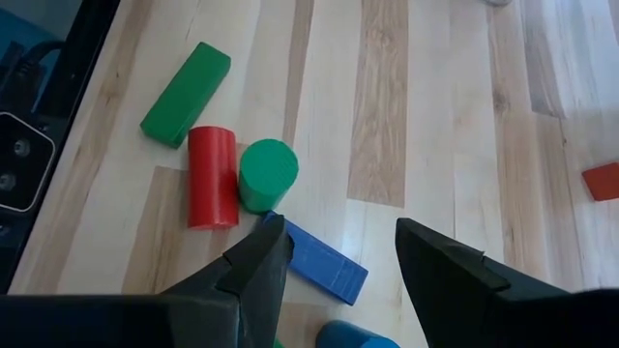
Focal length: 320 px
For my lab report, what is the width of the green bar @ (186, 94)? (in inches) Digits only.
1.0
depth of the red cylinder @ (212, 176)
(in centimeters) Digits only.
18.3
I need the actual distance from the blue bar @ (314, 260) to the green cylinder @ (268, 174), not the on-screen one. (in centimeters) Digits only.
6.9
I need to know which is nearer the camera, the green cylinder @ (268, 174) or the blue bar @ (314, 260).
green cylinder
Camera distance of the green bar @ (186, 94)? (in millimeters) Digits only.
206
